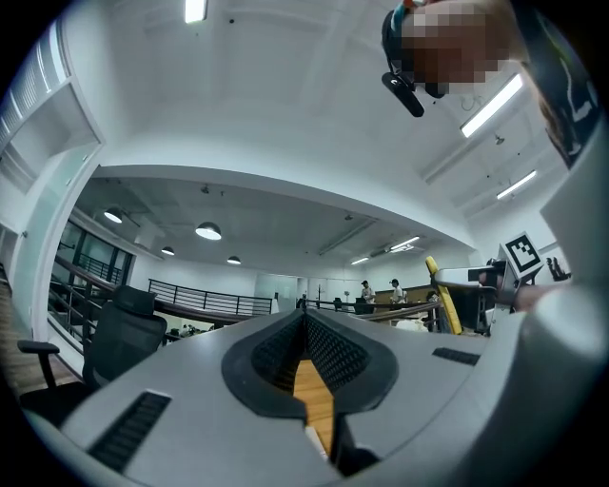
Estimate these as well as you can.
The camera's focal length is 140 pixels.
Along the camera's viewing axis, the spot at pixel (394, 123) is 1.8 metres out.
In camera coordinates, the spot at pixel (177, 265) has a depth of 5.3 metres.
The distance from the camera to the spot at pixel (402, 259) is 5.3 metres.
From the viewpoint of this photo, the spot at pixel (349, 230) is 5.2 metres away.
